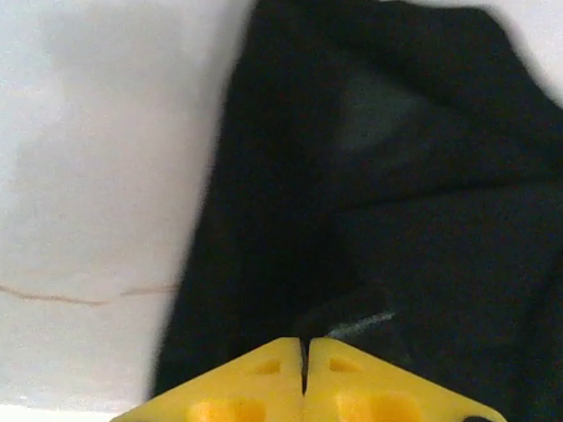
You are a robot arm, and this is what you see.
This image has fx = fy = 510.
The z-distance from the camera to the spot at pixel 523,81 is 0.154 m.
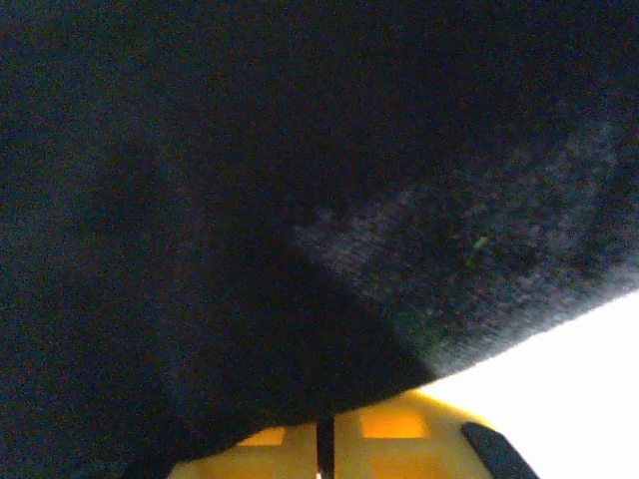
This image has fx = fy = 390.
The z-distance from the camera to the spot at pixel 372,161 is 0.068 m.
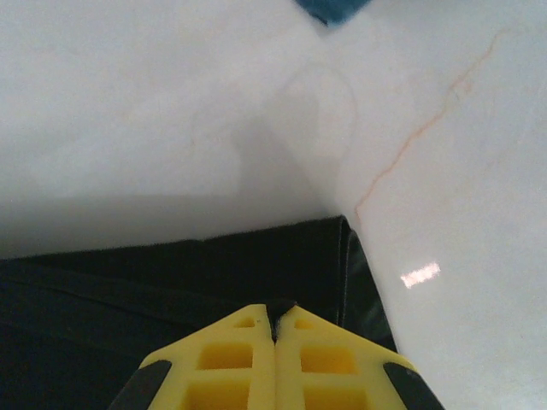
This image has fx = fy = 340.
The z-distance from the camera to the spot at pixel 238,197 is 0.177 m.
